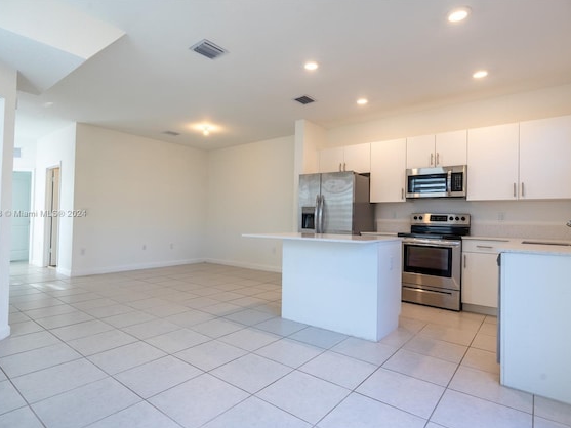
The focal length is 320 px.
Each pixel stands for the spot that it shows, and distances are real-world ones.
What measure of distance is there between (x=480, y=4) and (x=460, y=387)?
274 cm

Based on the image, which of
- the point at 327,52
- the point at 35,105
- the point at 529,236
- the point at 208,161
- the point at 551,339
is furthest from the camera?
the point at 208,161

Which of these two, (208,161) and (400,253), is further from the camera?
(208,161)

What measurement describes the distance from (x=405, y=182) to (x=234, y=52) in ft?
9.29

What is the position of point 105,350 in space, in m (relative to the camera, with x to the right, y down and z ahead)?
(-1.45, 1.10, 2.55)

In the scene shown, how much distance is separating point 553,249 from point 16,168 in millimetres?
9231

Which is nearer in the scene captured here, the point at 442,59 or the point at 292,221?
the point at 442,59

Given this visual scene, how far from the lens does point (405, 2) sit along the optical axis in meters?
2.40

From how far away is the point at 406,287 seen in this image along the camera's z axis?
14.0ft

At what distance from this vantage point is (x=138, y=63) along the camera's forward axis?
11.2 feet

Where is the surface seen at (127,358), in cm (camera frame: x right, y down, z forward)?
(-120, 110, 241)

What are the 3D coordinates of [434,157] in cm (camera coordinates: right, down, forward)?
(199, -76, 430)

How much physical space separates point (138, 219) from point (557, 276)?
6.55 m

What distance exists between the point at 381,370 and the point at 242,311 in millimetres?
1826

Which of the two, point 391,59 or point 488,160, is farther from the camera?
point 488,160

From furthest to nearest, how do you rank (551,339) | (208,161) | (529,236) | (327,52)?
1. (208,161)
2. (529,236)
3. (327,52)
4. (551,339)

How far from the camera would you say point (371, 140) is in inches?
204

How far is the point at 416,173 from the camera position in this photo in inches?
173

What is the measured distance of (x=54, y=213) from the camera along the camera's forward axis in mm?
6589

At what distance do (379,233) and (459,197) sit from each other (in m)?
1.10

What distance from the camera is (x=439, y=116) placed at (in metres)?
4.56

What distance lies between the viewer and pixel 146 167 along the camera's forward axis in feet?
21.9

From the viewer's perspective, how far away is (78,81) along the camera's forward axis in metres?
3.85
